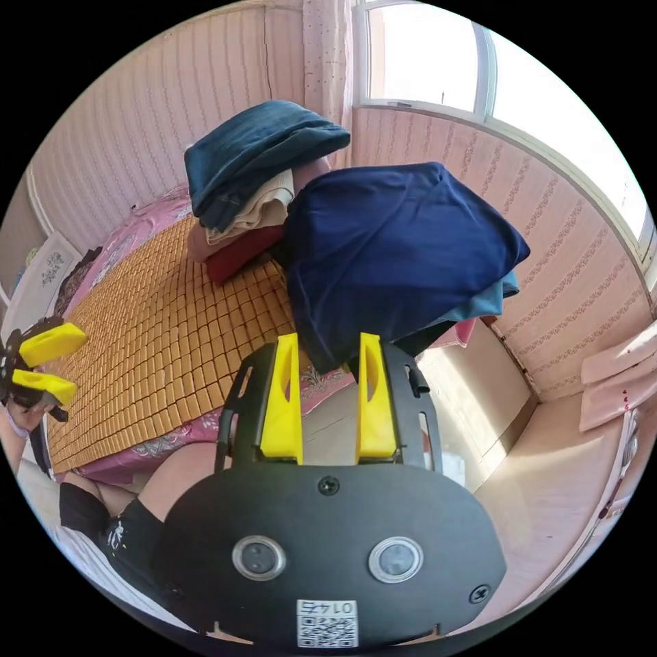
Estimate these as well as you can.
[request] When you look at this photo, can you tell me which of the two, the point at [170, 271] or the point at [295, 211], is positioned farther away from the camera that took it?
[reply] the point at [170, 271]
[request] When you look at this photo, can you tell me which of the two, the point at [206, 326] or the point at [293, 193], is positioned farther away from the camera that took it?
[reply] the point at [206, 326]
[request] When you look at this photo, can you tell me which of the two, the point at [249, 305] or the point at [445, 428], is positioned farther away from the camera that took it?
[reply] the point at [445, 428]
[request] Roughly how far is the point at [231, 327] from the point at [295, 211] in the actual scene?
[reply] approximately 235 millimeters
